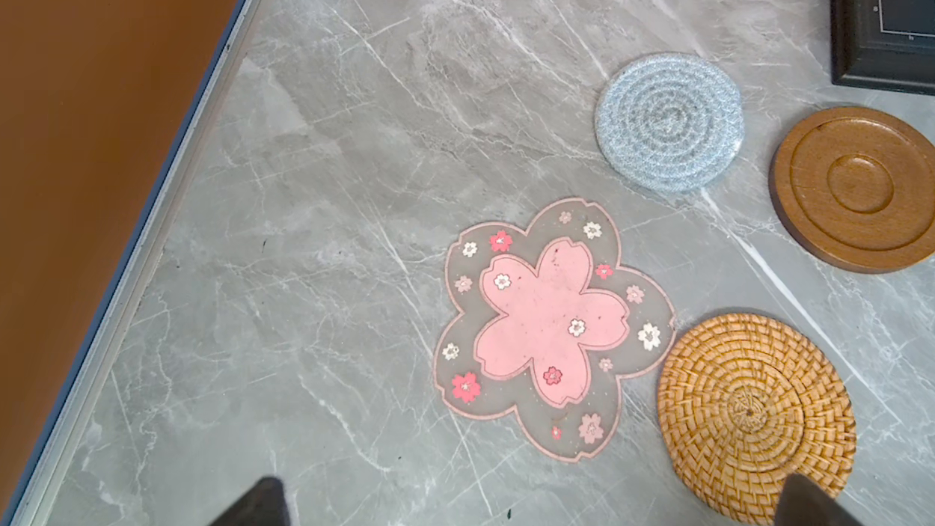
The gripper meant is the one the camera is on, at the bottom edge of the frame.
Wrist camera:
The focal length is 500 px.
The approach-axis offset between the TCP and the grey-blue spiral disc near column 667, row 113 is 29.6 centimetres.
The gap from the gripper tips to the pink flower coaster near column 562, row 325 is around 22.9 centimetres.
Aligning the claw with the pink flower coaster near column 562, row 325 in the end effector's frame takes 2.2 centimetres to the right and 11.3 centimetres down.
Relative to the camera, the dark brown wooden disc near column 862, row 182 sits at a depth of 33.4 centimetres.
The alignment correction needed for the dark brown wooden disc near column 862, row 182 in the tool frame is 22.3 centimetres to the right and 4.1 centimetres down.
